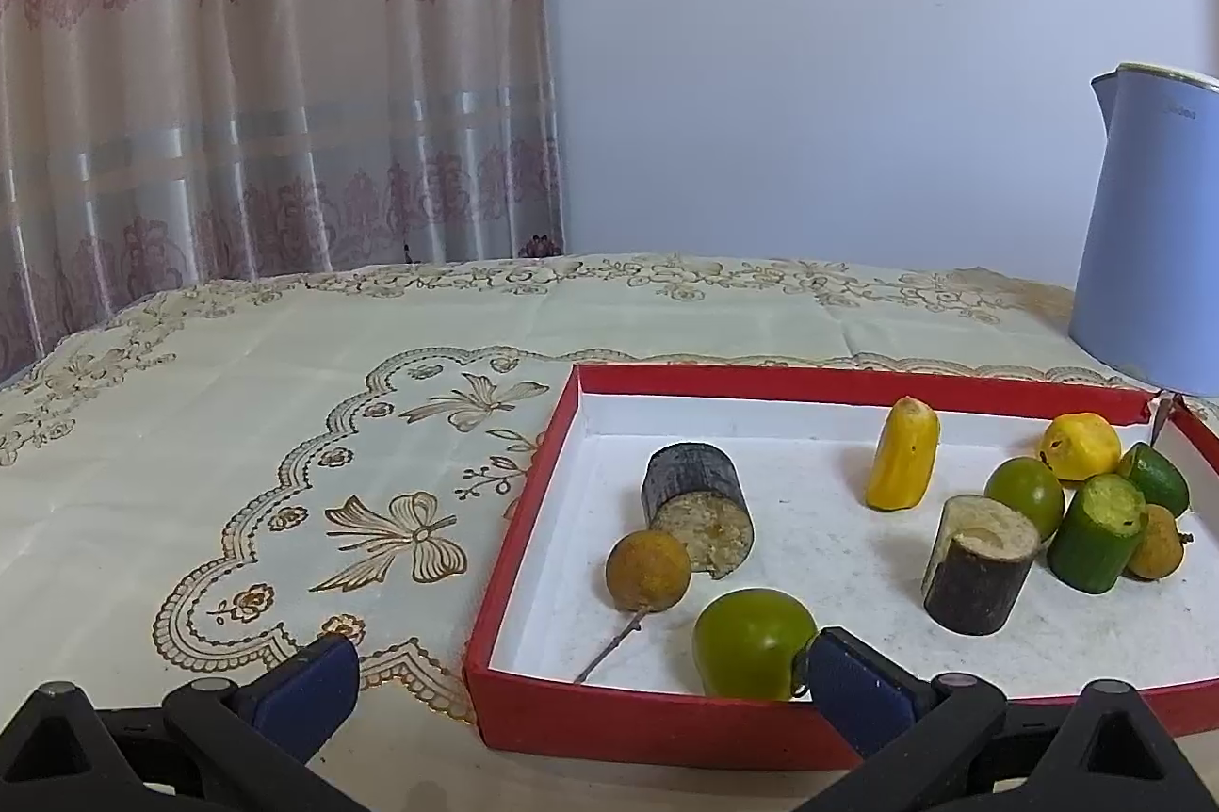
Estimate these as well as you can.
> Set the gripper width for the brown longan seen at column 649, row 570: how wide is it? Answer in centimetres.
Around 2.6 centimetres
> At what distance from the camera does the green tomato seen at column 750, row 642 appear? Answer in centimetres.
Around 17.1 centimetres
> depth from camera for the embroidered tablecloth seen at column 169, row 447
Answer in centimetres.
Around 33.9 centimetres
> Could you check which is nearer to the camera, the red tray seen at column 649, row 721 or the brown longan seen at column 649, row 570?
The red tray
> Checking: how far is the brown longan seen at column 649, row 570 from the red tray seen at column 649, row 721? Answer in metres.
Around 0.059 metres
